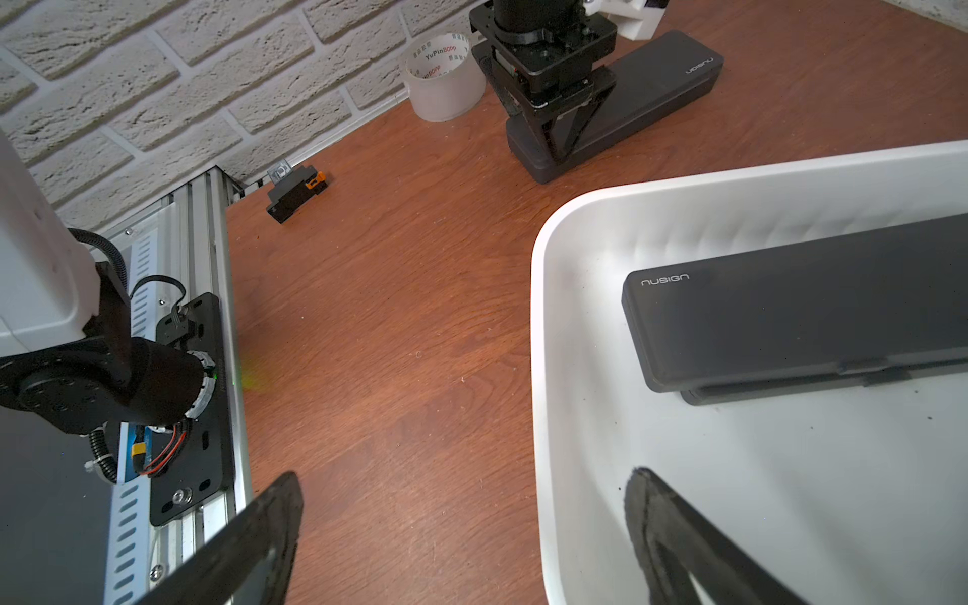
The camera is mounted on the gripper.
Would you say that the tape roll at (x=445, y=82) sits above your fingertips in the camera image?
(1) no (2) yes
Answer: 2
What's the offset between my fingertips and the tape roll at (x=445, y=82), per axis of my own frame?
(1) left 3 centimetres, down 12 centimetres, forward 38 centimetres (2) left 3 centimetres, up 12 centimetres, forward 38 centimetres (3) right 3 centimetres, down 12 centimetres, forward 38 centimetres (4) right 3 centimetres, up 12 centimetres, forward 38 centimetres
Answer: 2
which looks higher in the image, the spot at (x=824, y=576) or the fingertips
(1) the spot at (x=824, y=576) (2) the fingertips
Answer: 2
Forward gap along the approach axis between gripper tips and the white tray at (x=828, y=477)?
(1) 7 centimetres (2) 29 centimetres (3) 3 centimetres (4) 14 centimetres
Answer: 1
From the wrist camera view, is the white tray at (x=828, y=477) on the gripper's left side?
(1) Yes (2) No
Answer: 2
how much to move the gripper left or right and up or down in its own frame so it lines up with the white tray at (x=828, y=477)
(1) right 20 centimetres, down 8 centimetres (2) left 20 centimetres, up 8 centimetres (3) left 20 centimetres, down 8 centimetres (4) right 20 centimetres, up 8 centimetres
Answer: 1
